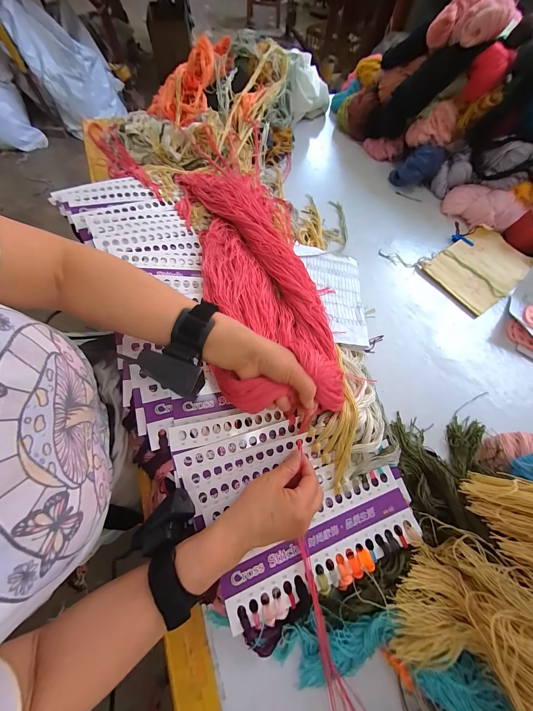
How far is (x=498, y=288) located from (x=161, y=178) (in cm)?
72.9

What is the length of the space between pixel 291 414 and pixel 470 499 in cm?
22.9

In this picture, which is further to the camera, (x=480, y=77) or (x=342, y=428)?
(x=480, y=77)

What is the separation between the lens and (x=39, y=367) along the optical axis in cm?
17.3

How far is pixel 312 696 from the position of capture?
27.7 centimetres

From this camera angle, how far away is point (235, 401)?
292 mm

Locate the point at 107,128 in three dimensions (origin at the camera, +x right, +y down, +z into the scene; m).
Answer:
(-0.423, -0.605, 0.654)

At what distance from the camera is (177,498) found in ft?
0.931

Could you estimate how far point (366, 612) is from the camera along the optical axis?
27.9 centimetres

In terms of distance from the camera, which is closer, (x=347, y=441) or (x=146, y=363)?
(x=146, y=363)

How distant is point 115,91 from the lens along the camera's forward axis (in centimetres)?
173.2

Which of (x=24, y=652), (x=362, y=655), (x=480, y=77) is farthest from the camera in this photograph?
(x=480, y=77)

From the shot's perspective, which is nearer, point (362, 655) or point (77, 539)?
point (77, 539)

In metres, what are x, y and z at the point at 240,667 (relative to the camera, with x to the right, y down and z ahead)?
(-0.028, 0.340, 0.281)

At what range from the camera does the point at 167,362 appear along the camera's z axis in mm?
270

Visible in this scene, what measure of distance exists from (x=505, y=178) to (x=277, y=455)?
754mm

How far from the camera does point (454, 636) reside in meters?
0.248

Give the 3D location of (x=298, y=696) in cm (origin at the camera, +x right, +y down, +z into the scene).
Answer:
(3.5, 36.6, 27.7)

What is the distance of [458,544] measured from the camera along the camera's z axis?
28.0cm

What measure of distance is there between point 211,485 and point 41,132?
2.567 meters

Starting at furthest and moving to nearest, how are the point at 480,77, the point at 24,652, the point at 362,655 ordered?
the point at 480,77 > the point at 362,655 > the point at 24,652

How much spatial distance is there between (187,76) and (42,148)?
1.970m

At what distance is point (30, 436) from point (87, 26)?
2.820 m
